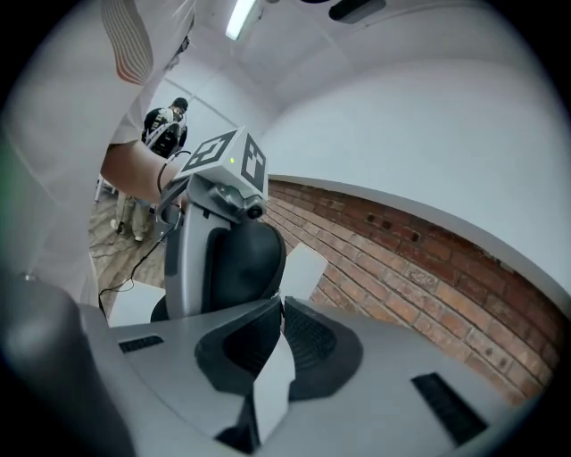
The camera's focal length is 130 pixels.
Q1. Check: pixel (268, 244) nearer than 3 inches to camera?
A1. no

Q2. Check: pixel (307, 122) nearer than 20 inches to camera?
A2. no

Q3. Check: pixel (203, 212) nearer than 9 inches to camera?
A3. yes

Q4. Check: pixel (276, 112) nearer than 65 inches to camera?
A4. no

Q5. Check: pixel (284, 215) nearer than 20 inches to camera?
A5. no

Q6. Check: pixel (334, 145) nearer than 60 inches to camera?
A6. yes

